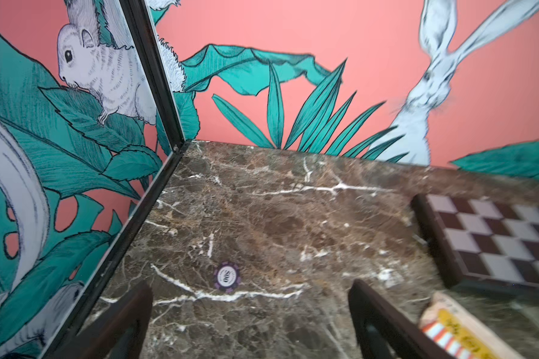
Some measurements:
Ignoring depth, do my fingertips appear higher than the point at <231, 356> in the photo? yep
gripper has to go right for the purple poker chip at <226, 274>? nope
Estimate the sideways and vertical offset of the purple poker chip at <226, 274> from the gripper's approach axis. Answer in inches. left by 1.3 in; down by 6.7 in
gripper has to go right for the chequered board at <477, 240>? yep
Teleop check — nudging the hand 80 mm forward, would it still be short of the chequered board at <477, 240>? yep
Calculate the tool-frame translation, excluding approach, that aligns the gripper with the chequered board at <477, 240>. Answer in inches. right by 13.2 in; down by 4.9 in
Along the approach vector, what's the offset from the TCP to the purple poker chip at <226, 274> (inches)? 5.7 in
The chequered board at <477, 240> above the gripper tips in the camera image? yep
